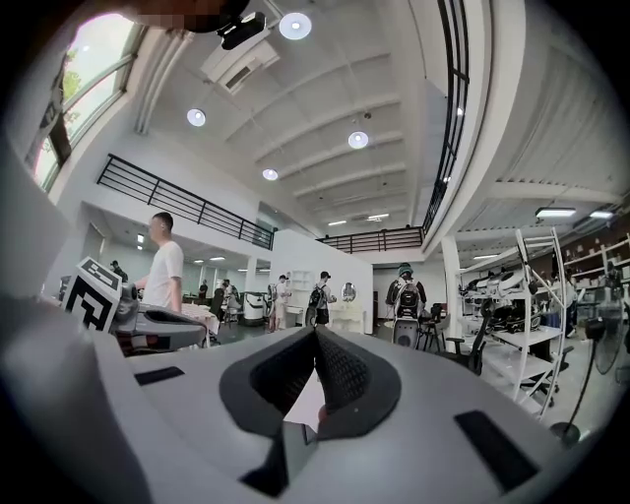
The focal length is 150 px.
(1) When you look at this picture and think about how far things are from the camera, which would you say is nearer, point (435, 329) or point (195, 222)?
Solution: Point (435, 329)
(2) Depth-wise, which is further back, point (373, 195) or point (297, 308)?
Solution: Point (373, 195)
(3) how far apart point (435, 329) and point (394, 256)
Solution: 3.38 m
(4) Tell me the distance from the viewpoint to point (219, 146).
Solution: 4.11 m
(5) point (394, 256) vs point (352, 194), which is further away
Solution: Point (352, 194)
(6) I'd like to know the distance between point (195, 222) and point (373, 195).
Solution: 7.56 m
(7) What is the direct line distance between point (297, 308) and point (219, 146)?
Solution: 6.20 m
